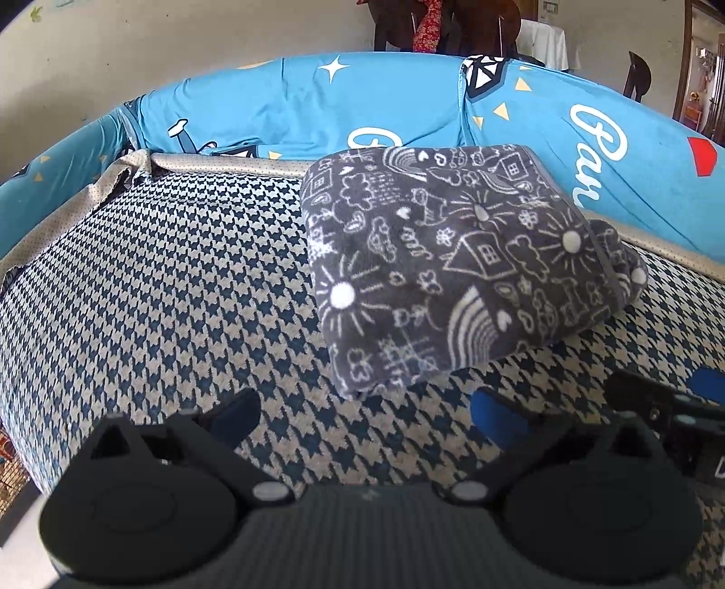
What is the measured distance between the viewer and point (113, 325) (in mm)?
282

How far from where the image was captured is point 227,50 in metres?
0.951

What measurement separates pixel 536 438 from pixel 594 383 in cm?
19.4

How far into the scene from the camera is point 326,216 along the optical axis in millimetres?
244

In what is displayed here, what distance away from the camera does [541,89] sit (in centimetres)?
30.7

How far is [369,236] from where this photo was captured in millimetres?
237

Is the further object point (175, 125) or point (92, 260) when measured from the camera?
point (175, 125)

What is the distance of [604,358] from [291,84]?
0.521 metres

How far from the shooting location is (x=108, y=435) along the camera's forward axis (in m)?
0.068

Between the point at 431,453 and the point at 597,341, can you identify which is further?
the point at 597,341

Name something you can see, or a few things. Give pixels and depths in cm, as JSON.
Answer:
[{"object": "bright blue backrest cover", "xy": [281, 113], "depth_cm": 43.4}, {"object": "sofa seat", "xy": [172, 280], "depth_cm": 32.3}, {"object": "grey fleece garment", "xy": [453, 272], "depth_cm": 21.5}]

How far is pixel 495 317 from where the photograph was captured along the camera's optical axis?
200 millimetres

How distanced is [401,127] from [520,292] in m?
0.300

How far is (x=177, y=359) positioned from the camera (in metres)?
0.254

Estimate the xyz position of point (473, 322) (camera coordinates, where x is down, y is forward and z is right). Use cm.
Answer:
(0.6, 19.9, 6.3)

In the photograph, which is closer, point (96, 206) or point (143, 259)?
point (143, 259)

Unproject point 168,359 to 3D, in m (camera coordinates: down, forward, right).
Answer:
(0.040, 0.253, -0.175)

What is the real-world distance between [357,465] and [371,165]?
0.234 meters
